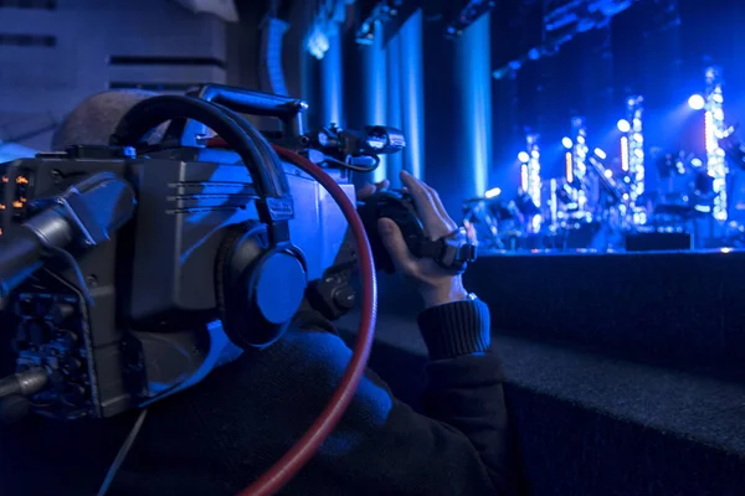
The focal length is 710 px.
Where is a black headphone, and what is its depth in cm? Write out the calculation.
Position in the image: (250, 244)
Edge pixels: (188, 98), (284, 329)
Size in pixels = √((284 − 188)² + (329 − 98)²) = 250 px
Actual size ≈ 20.1 cm
Distance from the camera = focal length × actual size ÷ size in pixels = 710 × 20.1 ÷ 250 = 57.1 cm
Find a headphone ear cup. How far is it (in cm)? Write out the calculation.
Position in the image: (258, 287)
Edge pixels: (257, 347), (258, 223)
Size in pixels = √((258 − 257)² + (347 − 223)²) = 124 px
Actual size ≈ 9.9 cm
Distance from the camera = focal length × actual size ÷ size in pixels = 710 × 9.9 ÷ 124 = 56.7 cm
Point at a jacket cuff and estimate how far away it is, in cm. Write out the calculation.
Position in the image: (456, 329)
Edge pixels: (422, 334), (489, 324)
Size in pixels = √((489 − 422)² + (334 − 324)²) = 68 px
Actual size ≈ 7.4 cm
Distance from the camera = focal length × actual size ÷ size in pixels = 710 × 7.4 ÷ 68 = 77.3 cm
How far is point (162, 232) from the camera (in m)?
0.54
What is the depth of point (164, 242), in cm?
54.1
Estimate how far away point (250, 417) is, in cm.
63.7
